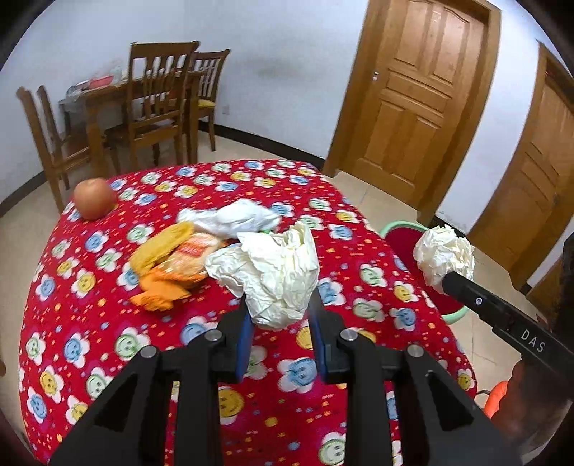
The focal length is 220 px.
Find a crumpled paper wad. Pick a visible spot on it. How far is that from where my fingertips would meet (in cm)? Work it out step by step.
Where the fingertips would meet: at (284, 294), depth ≈ 13.1 cm
Crumpled paper wad: at (272, 272), depth ≈ 9.8 cm
Ahead = object depth - fingertip depth = 9.8 - 13.1 = -3.3 cm
Right of the fingertips ≈ -0.5 cm
Down from the fingertips ≈ -1.9 cm
Total distance = √(ahead² + right² + down²) = √((-3.3)² + (-0.5)² + (-1.9)²) = 3.8 cm
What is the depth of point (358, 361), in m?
0.061
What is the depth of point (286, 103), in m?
1.566
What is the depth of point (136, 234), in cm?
25.3
